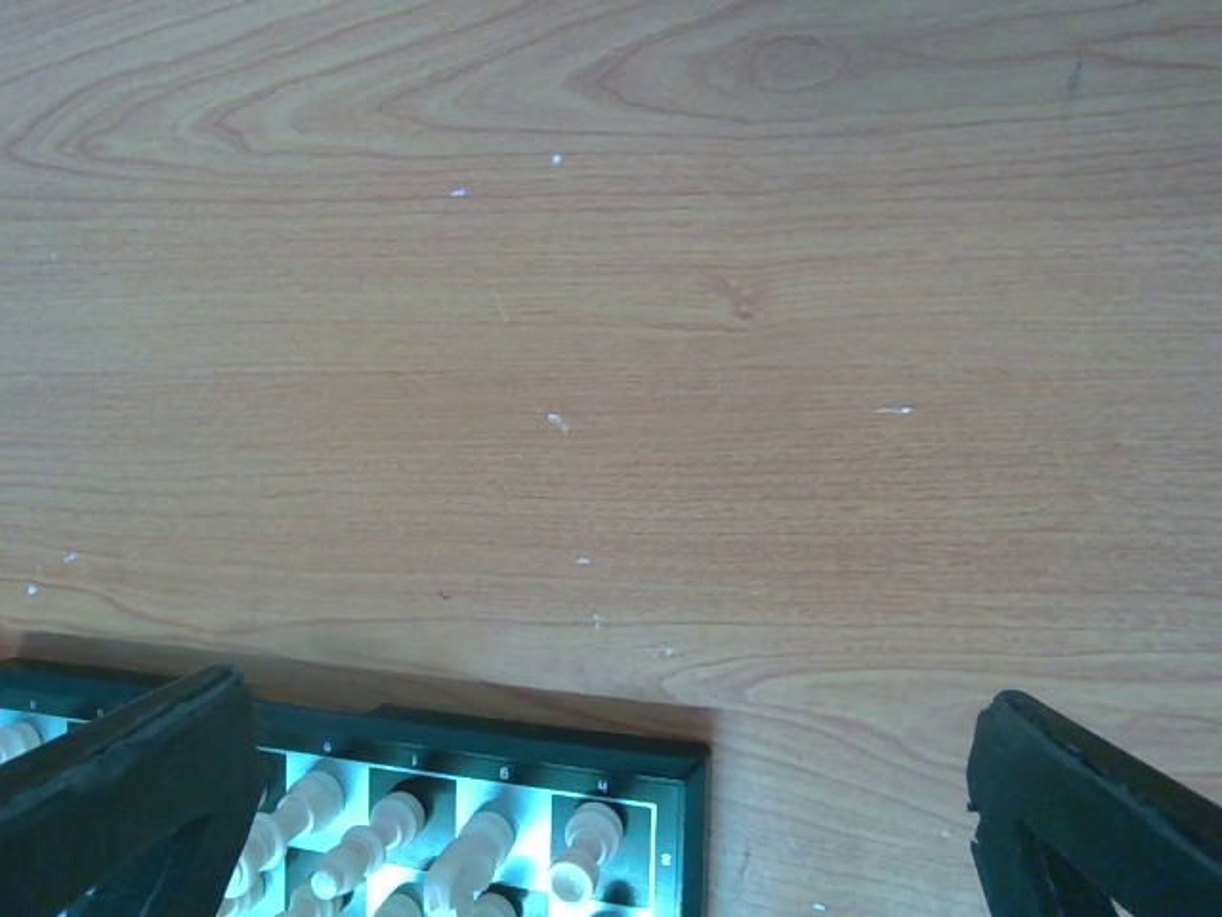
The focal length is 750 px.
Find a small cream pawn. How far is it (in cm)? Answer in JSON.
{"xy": [396, 820], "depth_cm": 23.2}
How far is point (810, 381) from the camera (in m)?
0.225
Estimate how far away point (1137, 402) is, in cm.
20.4
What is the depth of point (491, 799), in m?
0.234
